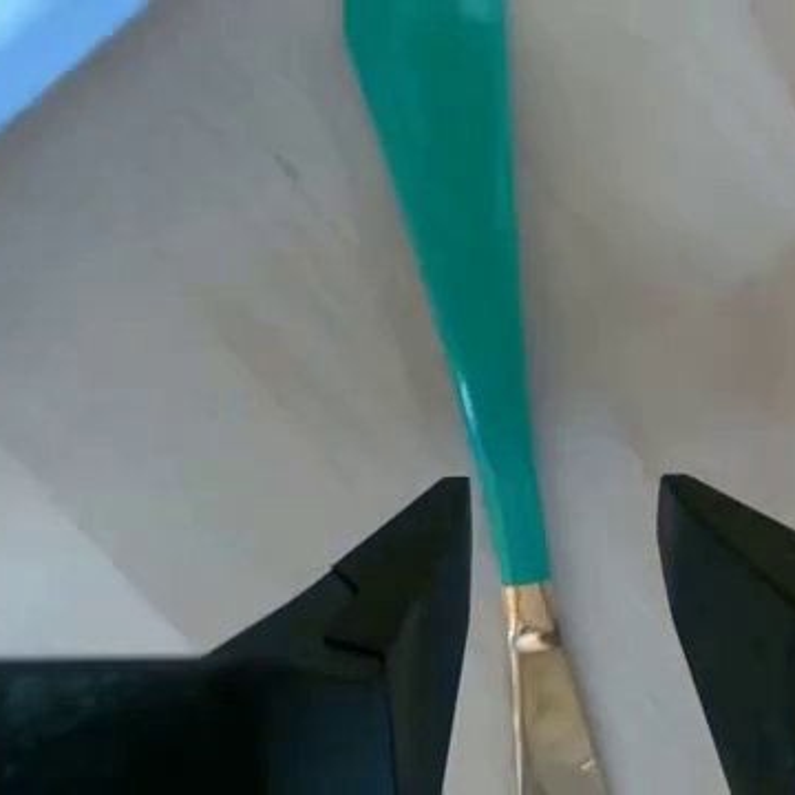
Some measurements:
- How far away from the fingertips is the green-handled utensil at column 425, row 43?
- around 2.9 in
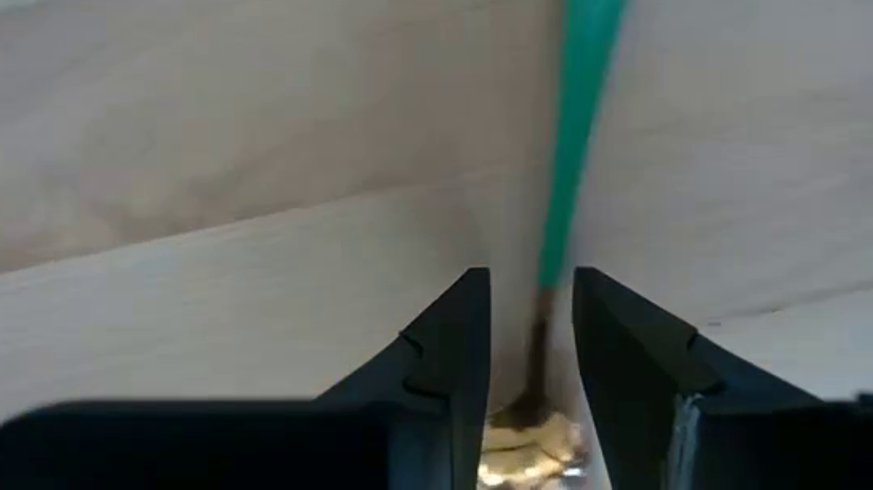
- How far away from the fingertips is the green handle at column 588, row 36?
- around 2.1 in
